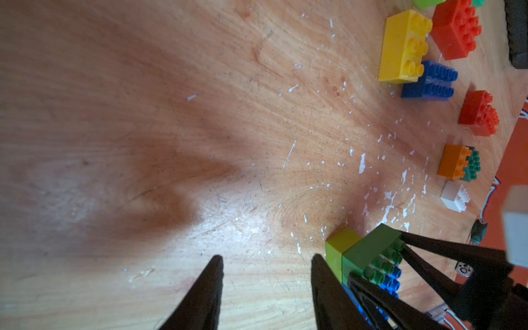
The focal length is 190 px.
Q: What forward distance along the gripper's pointing direction separates the fingertips from the small red studded plastic brick at (455, 30)?
A: Still 16.2cm.
Q: What's the horizontal offset of the yellow brick at (407, 26) from the tool tip in this view?
A: Roughly 11.3cm right.
Q: Wrist camera view: which way, up or down, to aim the gripper at the small red studded plastic brick at (455, 30)?
A: Should be up.
Q: How far is the blue brick at (431, 88) from the fingertips, broken down into sideways, up-down and forward-back?
A: Approximately 16.3cm right, 6.5cm up and 13.0cm forward.
Q: how far forward along the gripper's pointing direction is the orange brick at (453, 163) relative to the finger tips
A: 18.6cm from the fingertips.
Q: Ignoring left-right and up-down, how far ahead of the fingers along the tool axis is the yellow brick at (407, 26)?
A: Roughly 11.4cm ahead of the tips.
